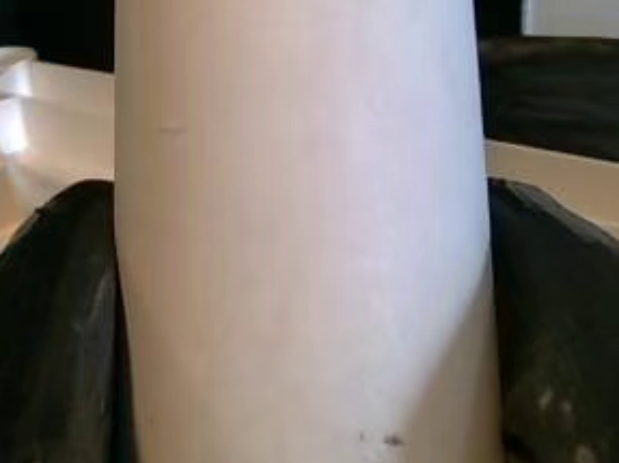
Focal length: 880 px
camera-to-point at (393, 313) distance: 72 millimetres.
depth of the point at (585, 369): 67 millimetres.
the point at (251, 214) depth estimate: 71 millimetres.
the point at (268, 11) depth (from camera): 71 millimetres.
